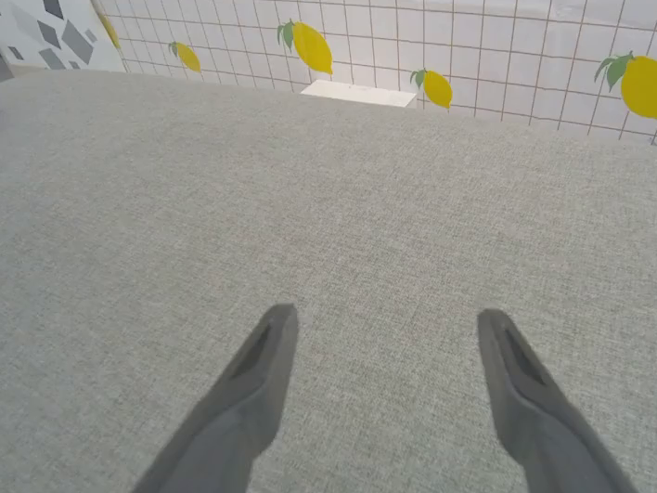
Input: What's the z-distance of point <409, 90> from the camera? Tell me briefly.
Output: The image puts point <409, 90> at a depth of 0.770 meters.
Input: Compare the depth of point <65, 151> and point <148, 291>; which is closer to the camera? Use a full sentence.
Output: Looking at point <65, 151> and point <148, 291>, what sits nearer the lens is point <148, 291>.
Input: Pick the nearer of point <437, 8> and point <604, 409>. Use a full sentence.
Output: Of point <437, 8> and point <604, 409>, nearest the camera position is point <604, 409>.
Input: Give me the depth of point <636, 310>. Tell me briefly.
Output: The z-distance from the camera to point <636, 310> is 0.162 meters.
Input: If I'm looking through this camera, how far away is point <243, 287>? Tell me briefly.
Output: Point <243, 287> appears at a camera distance of 0.191 meters.
